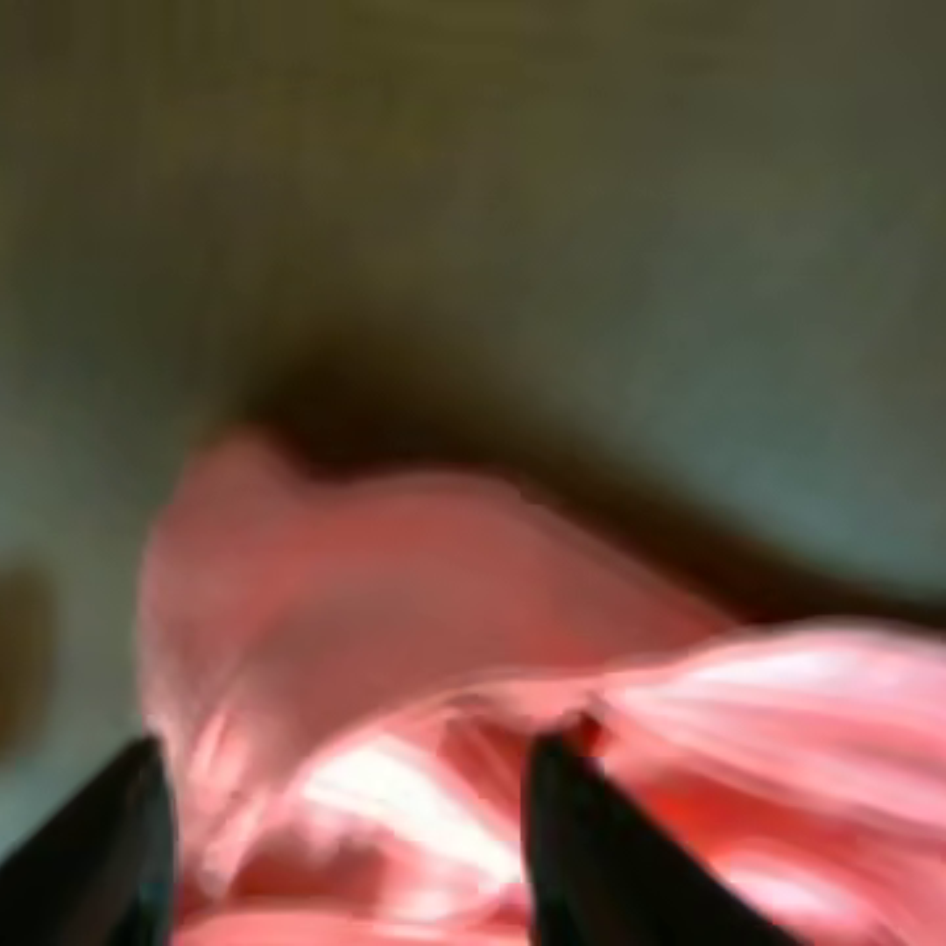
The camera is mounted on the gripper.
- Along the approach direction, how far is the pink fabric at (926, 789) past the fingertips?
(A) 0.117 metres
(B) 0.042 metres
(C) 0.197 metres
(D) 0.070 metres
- D
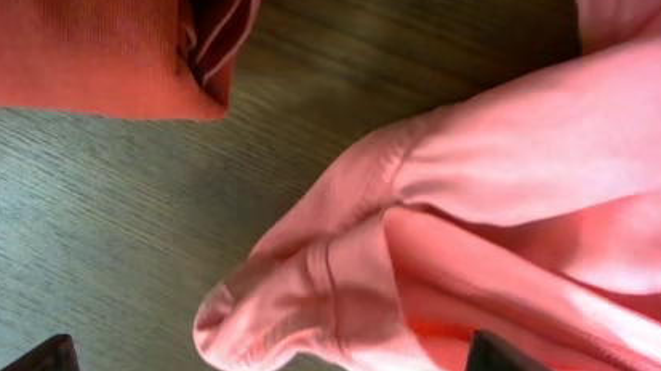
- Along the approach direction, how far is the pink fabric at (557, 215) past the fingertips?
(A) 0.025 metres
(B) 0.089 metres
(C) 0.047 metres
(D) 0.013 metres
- C
